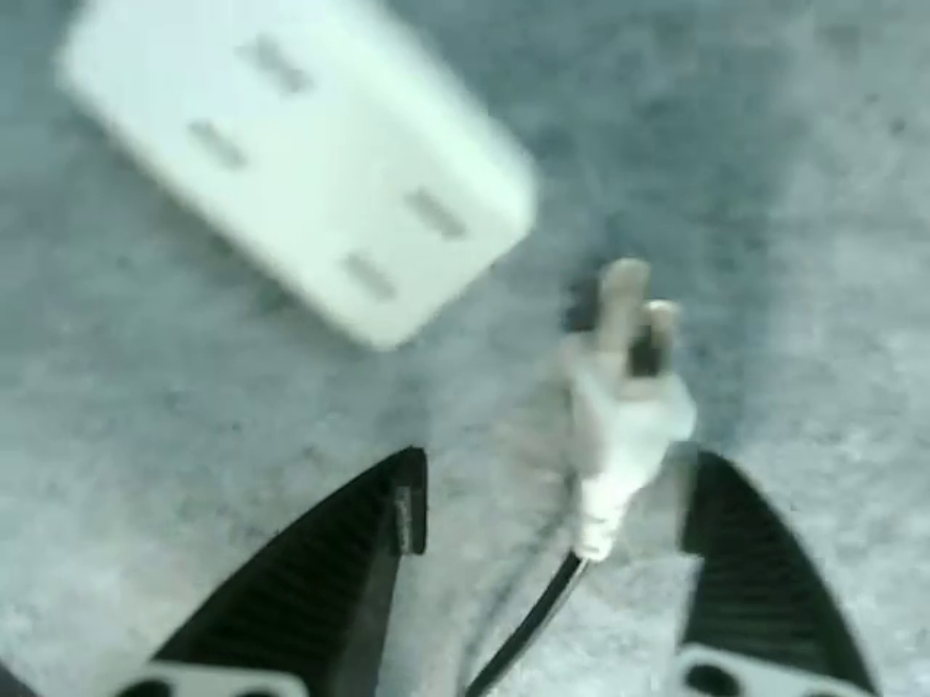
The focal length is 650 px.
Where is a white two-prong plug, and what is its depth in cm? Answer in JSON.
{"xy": [634, 410], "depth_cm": 10.7}
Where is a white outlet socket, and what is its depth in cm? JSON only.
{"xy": [301, 122], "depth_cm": 7.2}
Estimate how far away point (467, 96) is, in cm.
8.5
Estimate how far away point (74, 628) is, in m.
0.151
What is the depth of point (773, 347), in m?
0.103
